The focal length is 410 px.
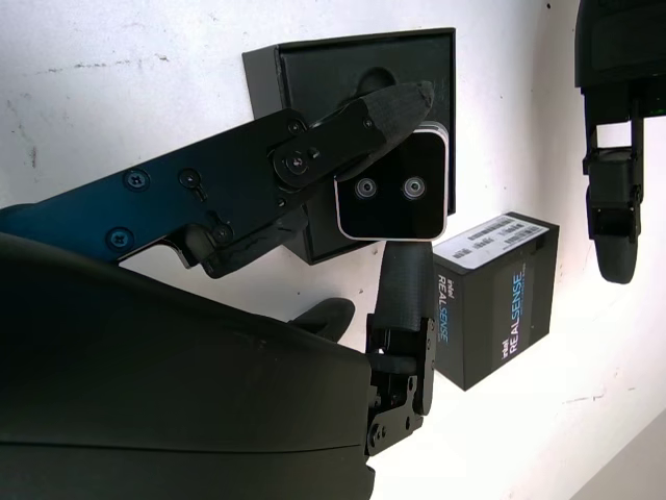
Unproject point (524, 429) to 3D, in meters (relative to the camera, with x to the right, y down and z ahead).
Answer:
(0.193, 0.188, 0.427)

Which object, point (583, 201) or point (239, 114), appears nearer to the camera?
point (239, 114)

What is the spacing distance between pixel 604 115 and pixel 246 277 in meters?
0.203

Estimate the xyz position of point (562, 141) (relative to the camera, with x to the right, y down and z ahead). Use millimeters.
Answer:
(166, -82, 306)

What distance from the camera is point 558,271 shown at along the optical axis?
360mm

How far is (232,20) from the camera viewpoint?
0.555 ft

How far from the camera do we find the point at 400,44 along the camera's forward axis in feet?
0.558

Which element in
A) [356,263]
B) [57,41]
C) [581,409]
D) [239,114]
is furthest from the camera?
[581,409]

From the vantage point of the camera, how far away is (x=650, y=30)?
0.182 m

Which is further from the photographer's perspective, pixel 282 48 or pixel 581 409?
pixel 581 409

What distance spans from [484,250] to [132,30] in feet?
0.710

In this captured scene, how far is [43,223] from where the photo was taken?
0.063 m

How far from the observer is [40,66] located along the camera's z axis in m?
0.143

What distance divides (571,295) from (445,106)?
0.281 metres

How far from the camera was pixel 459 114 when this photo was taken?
9.70 inches

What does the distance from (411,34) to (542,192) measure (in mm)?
196

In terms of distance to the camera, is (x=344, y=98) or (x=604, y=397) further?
(x=604, y=397)

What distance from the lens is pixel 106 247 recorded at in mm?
68

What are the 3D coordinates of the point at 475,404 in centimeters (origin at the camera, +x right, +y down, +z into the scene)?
(11.8, 13.6, 35.9)

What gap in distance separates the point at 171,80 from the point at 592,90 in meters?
0.203

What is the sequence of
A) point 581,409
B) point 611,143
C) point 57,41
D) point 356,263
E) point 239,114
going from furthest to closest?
point 581,409 → point 611,143 → point 356,263 → point 239,114 → point 57,41

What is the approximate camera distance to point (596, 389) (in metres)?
0.492
